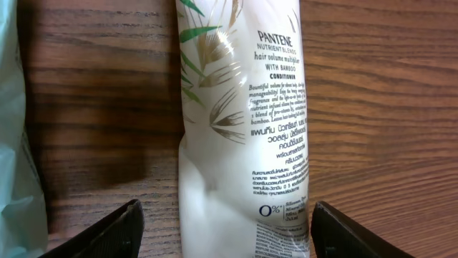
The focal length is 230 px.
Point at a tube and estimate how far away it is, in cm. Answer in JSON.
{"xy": [244, 151], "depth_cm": 8.1}
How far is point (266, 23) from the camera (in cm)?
8.1
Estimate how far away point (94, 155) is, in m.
0.10
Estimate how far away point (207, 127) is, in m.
0.08
